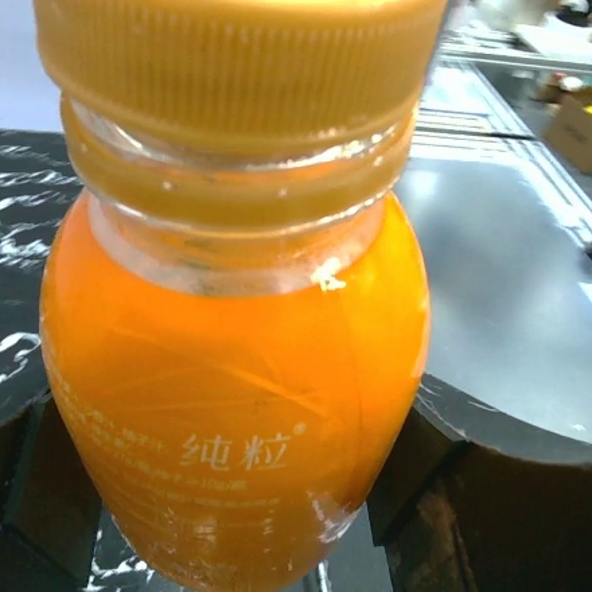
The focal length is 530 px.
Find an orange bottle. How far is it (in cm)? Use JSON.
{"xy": [229, 390], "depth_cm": 6.5}
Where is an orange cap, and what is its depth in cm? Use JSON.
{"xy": [237, 41], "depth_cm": 4.2}
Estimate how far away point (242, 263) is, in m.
0.06
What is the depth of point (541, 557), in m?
0.06
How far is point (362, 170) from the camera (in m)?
0.06
